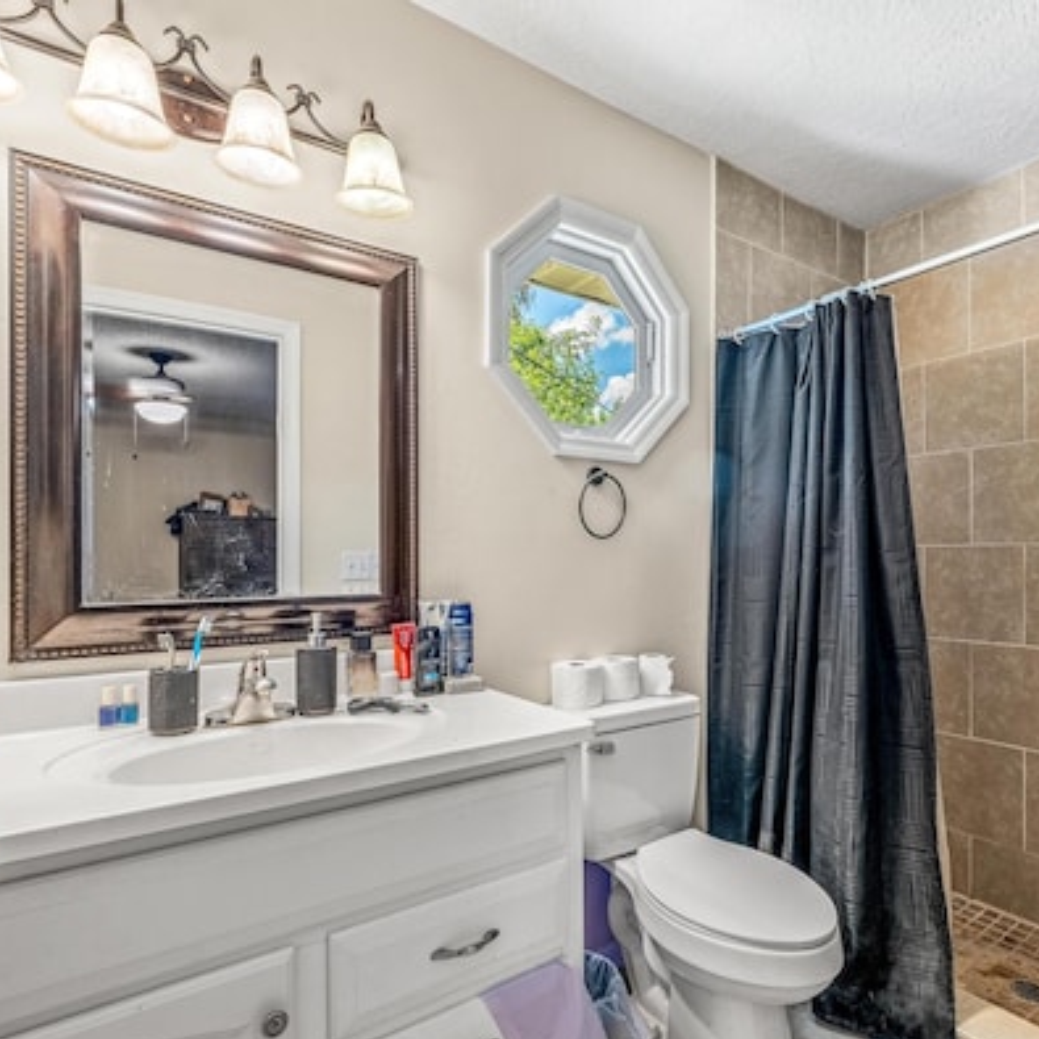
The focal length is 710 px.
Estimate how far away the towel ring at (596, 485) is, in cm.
191.4
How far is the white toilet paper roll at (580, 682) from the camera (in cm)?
171.5
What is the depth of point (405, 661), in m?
1.507
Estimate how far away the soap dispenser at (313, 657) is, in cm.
134.4
